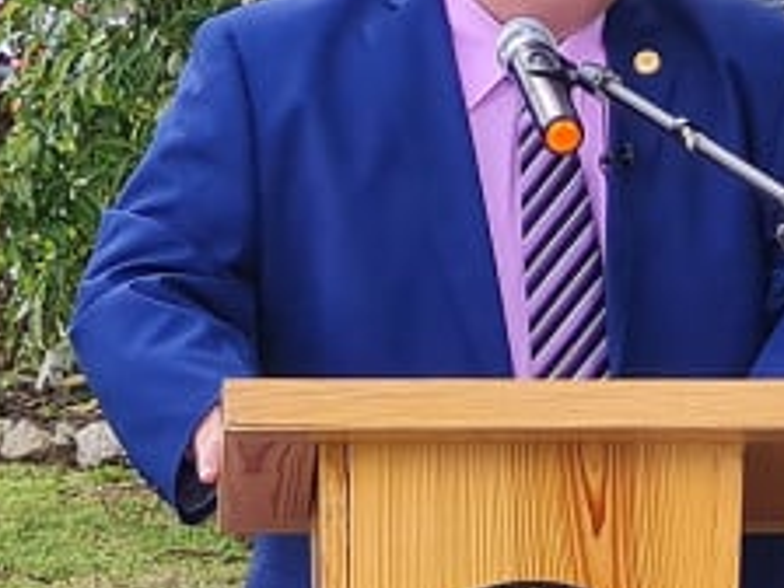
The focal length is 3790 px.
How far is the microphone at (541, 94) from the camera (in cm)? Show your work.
Opposite edges: (510, 20), (580, 146)
Real size parallel to the image plane ~ 13.4 cm
Apparent size = sqrt((580 - 510)**2 + (146 - 20)**2) = 144 px
Distance from the camera = focal length * real size / apparent size = 3790 * 13.4 / 144 = 352.7 cm
